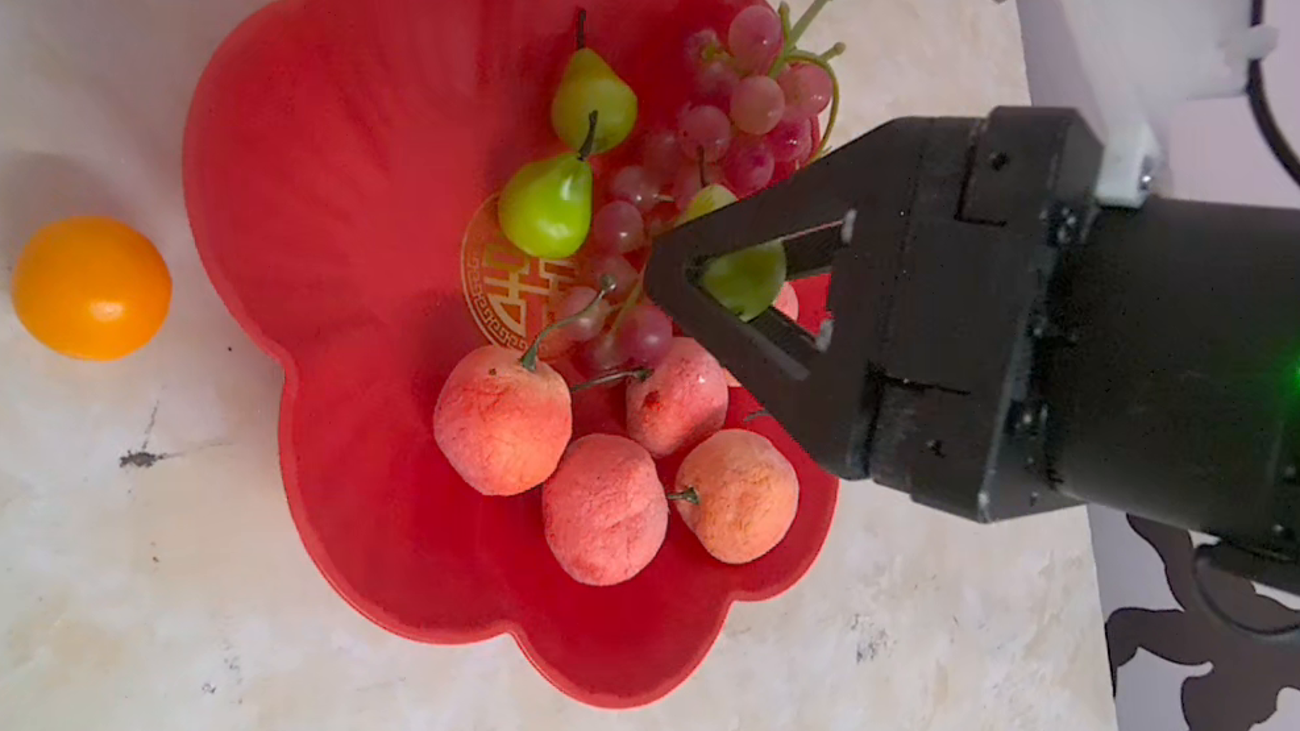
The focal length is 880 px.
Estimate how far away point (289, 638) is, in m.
0.25
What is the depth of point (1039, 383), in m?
0.16
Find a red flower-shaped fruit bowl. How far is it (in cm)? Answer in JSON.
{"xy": [372, 106], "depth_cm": 27.0}
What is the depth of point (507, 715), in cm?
28.8
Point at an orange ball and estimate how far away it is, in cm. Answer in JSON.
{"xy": [91, 287], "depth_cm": 20.0}
